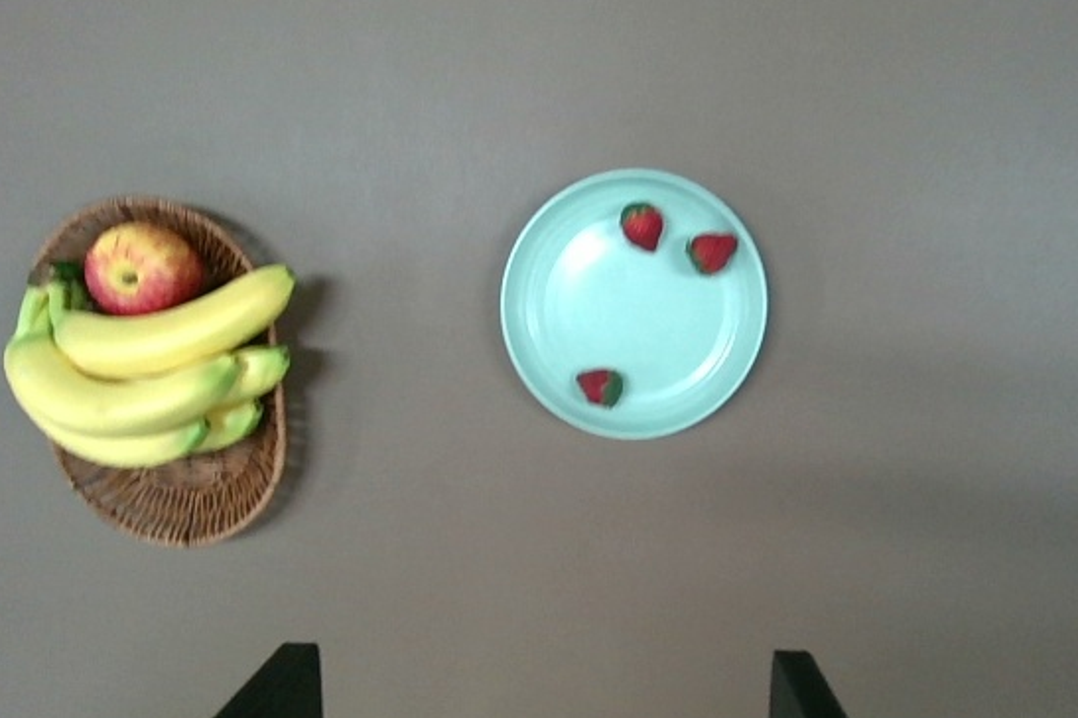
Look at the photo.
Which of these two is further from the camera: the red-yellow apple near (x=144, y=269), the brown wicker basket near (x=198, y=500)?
the brown wicker basket
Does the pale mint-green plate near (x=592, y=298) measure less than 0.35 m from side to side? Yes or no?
yes
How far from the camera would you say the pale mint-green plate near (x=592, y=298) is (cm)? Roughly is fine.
approx. 59 cm
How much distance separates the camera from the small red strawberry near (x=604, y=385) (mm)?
approx. 584 mm
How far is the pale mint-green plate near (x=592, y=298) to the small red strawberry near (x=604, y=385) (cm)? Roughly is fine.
approx. 7 cm
